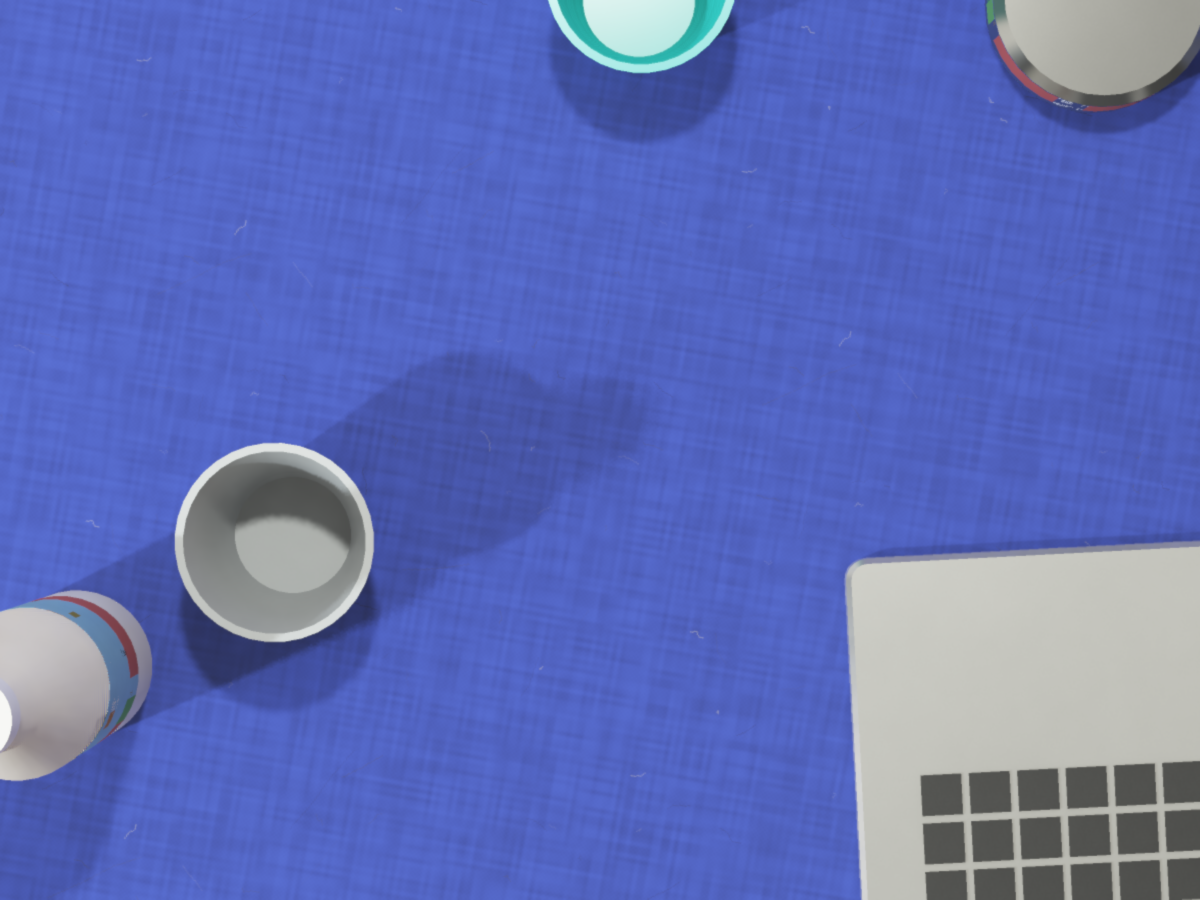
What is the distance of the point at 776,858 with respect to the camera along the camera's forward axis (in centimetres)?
132.0

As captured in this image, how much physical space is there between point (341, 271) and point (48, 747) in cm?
25.2

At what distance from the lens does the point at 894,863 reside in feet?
4.29

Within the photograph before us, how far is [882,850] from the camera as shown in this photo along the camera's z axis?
1.31 meters

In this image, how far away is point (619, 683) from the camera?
4.327 ft

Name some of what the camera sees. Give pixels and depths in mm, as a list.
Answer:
- cup (274, 542): 1314 mm

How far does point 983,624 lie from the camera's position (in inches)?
51.44

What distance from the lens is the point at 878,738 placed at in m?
1.31

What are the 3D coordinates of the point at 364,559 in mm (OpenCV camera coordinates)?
(-88, 41, 1239)

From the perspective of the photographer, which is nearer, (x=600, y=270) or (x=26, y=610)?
(x=26, y=610)

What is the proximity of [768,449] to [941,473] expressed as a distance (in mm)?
69

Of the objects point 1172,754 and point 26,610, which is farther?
point 1172,754

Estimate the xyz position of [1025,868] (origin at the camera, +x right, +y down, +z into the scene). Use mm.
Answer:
(167, 164, 1307)

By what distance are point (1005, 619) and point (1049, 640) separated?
0.02 meters

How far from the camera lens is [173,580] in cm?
131.8

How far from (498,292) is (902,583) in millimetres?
196

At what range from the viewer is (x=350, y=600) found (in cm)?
123.9
